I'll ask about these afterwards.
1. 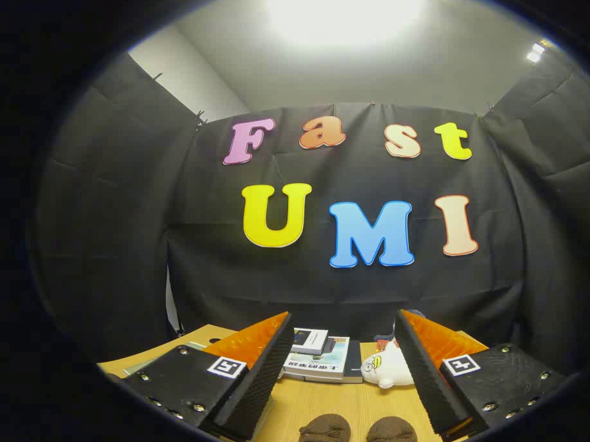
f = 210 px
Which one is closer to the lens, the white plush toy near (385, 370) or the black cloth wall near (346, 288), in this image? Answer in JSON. {"answer": "white plush toy"}
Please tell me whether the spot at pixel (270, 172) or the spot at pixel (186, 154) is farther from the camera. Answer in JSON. {"answer": "spot at pixel (186, 154)"}
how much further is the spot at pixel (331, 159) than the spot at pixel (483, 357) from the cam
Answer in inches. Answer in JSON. {"answer_in": 36.7}
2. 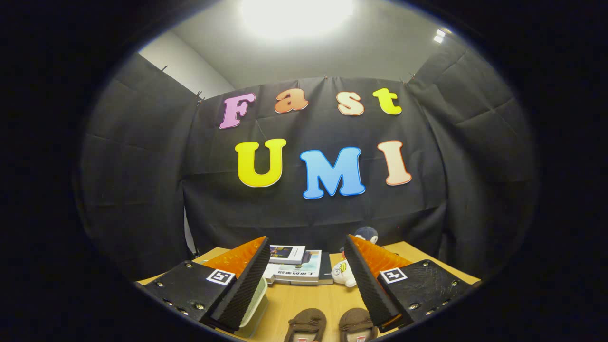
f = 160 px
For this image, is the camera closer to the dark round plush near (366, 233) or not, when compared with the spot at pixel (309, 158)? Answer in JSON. {"answer": true}
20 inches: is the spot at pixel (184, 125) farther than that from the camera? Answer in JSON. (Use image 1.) {"answer": true}
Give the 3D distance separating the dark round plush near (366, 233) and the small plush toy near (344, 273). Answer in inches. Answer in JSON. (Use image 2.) {"answer_in": 7.9}
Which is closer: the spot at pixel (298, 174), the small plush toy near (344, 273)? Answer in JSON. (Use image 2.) {"answer": "small plush toy near (344, 273)"}
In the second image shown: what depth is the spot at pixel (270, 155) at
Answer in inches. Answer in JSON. {"answer_in": 36.4}
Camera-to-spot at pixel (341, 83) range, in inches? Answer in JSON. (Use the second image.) {"answer_in": 39.4}
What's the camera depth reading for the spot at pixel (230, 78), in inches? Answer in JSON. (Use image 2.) {"answer_in": 74.4}
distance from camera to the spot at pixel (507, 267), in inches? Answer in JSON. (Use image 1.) {"answer_in": 21.6}
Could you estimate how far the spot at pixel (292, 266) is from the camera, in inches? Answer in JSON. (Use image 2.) {"answer_in": 20.1}
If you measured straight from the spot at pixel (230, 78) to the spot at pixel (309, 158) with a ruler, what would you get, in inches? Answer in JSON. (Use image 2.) {"answer_in": 96.4}
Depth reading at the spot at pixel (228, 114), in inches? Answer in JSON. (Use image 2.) {"answer_in": 39.6}
